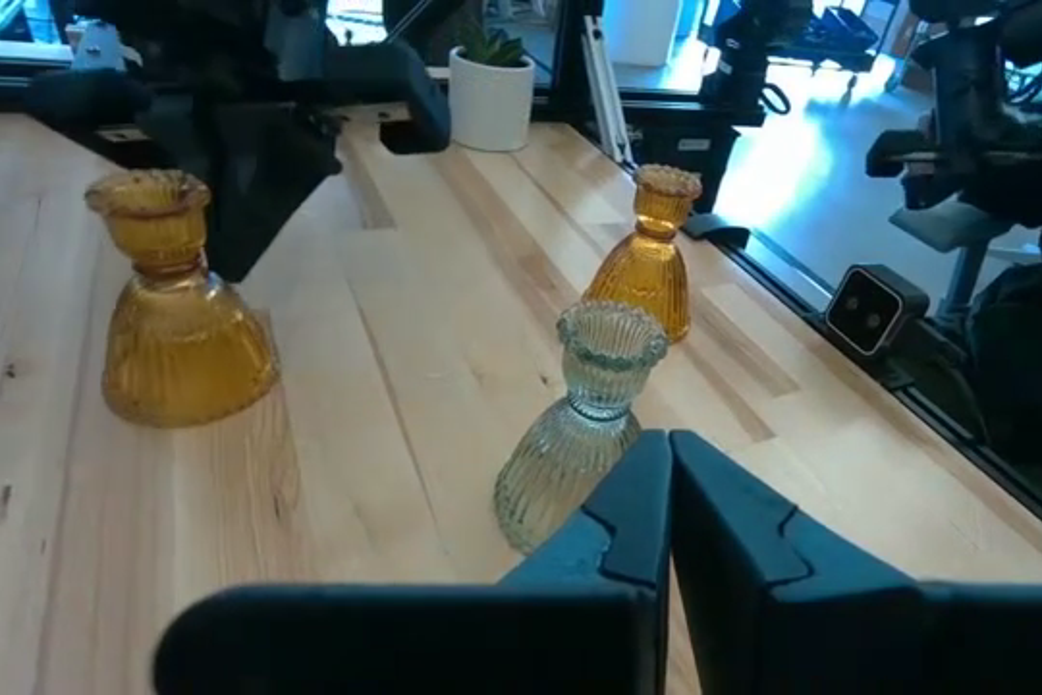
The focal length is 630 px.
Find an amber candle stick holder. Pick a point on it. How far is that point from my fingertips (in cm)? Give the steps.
Where the fingertips would meet: pixel (672, 463), depth ≈ 11.0 cm
Amber candle stick holder: pixel (191, 369), depth ≈ 26.4 cm
Ahead = object depth − fingertip depth = 26.4 − 11.0 = 15.4 cm
Right of the fingertips ≈ -19.0 cm
Down from the fingertips ≈ -1.2 cm
Distance = √(ahead² + right² + down²) = √(15.4² + (-19.0)² + (-1.2)²) = 24.5 cm
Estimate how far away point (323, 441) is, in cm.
27.9
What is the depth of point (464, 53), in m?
0.573
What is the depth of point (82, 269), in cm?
34.5
